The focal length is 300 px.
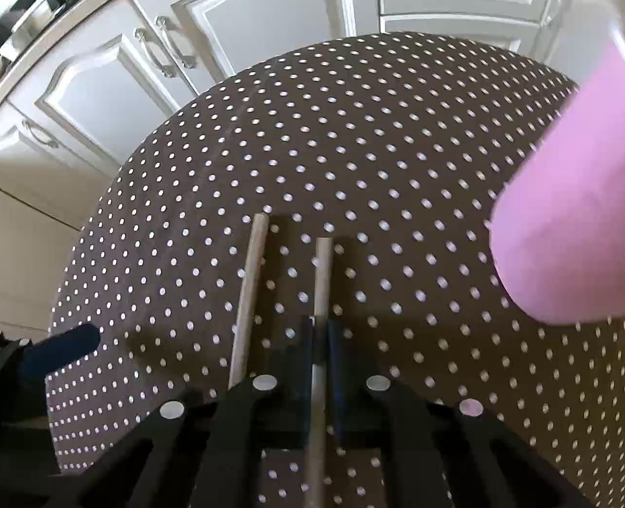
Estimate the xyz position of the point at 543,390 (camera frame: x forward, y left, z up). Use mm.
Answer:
(96, -106, -63)

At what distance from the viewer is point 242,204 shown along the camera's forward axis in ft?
0.48

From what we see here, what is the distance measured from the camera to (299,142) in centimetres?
15.2

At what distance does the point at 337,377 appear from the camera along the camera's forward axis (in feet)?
0.28

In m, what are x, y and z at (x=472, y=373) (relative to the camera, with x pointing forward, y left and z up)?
(0.106, -0.067, -0.051)

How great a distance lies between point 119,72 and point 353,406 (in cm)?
65.6

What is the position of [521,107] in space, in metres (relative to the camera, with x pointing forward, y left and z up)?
(0.135, -0.129, 0.091)

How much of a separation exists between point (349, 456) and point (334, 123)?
164 millimetres

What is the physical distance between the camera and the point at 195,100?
0.591 ft

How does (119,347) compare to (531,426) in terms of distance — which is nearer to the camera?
(531,426)

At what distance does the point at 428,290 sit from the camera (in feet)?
0.39

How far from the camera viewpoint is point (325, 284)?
12.4cm

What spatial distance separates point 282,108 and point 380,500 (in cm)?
21.2

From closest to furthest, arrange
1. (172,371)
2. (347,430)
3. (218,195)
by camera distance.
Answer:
(347,430) < (172,371) < (218,195)

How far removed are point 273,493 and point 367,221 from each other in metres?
0.14

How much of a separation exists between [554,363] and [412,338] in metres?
0.07

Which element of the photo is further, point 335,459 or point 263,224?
point 263,224

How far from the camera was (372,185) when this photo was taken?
0.451 ft

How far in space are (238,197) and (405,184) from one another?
0.273 feet

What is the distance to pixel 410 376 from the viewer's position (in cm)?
11.1

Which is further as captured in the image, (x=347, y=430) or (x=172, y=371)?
(x=172, y=371)

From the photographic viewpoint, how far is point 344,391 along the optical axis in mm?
78

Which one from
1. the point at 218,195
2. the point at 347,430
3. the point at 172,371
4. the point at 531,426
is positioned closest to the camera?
the point at 347,430
